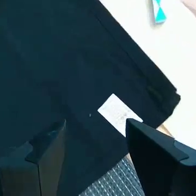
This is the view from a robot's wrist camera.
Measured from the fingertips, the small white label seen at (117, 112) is 8.5 cm away.
